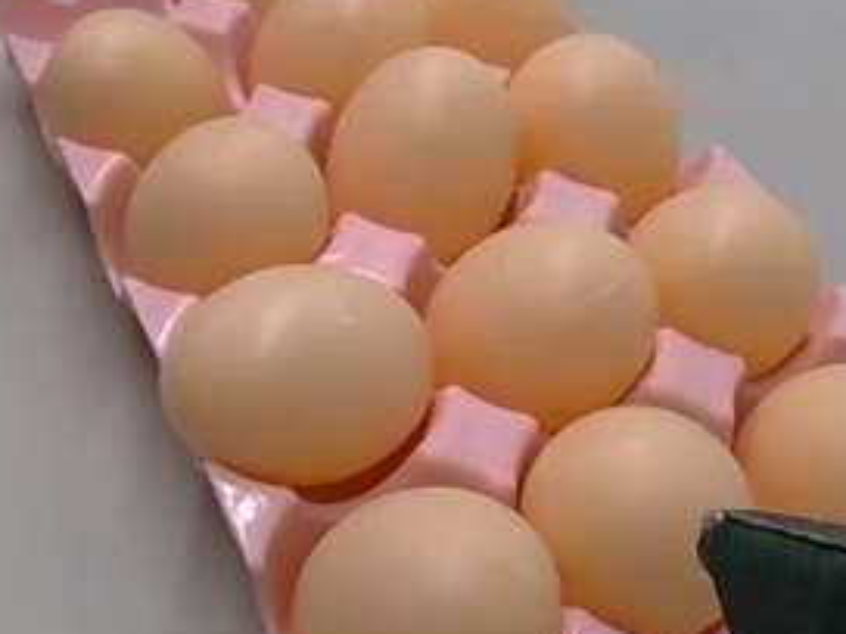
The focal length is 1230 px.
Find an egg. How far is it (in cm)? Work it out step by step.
Location: (424, 610)
Edges: (290, 612), (561, 612)
Apparent size = 561 − 290 = 271 px
Actual size ≈ 4.3 cm
Distance = focal length × actual size ÷ apparent size = 1230 × 4.3 ÷ 271 = 19.5 cm
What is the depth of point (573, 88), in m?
0.265
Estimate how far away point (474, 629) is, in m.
0.189
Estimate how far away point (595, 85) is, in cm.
26.4
